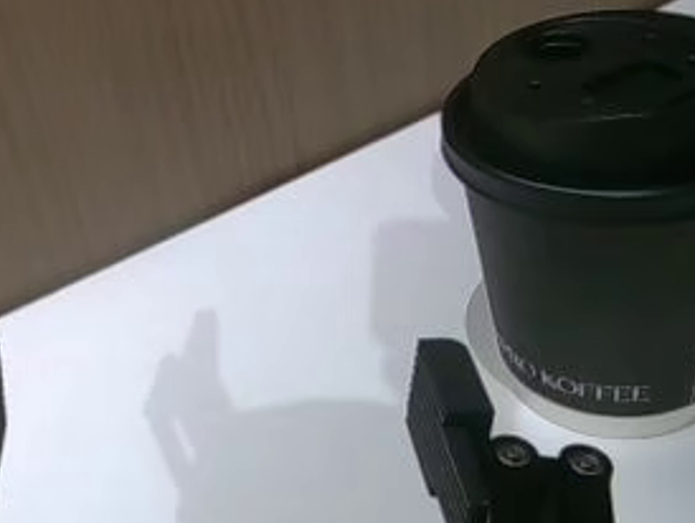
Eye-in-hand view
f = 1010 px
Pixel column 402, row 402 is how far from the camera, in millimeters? 342 mm
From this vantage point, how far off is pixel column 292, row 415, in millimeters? 342 mm
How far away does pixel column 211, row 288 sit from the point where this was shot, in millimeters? 404 mm
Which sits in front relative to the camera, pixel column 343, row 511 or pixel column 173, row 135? pixel column 343, row 511
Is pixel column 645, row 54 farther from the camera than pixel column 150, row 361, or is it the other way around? pixel column 150, row 361
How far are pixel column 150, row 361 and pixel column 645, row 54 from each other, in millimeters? 203 mm
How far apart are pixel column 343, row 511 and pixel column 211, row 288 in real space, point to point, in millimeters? 128 mm
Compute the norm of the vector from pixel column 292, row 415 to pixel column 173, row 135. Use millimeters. 138 mm
